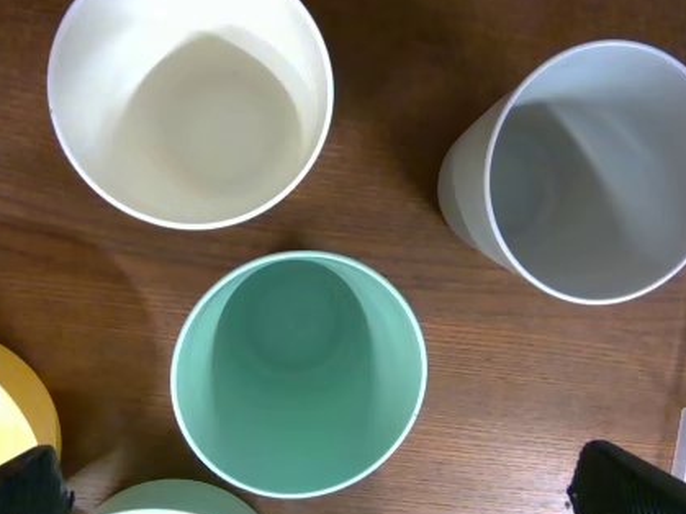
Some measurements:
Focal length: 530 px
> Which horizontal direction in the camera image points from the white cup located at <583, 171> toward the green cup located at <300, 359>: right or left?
Left
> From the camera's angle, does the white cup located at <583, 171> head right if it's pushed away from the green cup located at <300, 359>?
Yes
